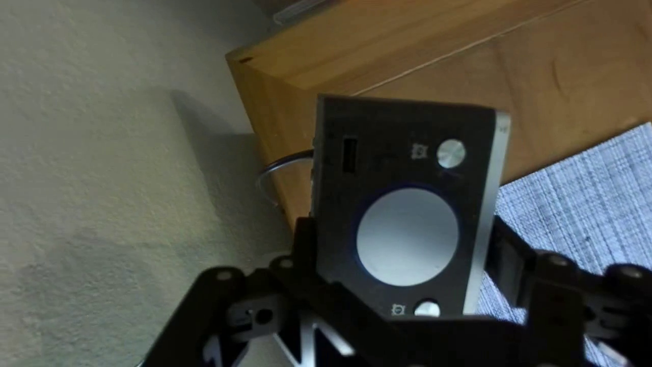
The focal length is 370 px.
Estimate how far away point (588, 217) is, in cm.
31.4
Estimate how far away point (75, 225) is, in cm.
24.2
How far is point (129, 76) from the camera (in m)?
0.34
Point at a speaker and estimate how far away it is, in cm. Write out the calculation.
Pixel: (410, 153)
Edge pixels: (312, 201), (493, 216)
Apparent size = √((493 − 312)² + (216 − 201)²) = 182 px
Actual size ≈ 7.0 cm
Depth = focal length × actual size / apparent size = 370 × 7.0 / 182 = 14.2 cm
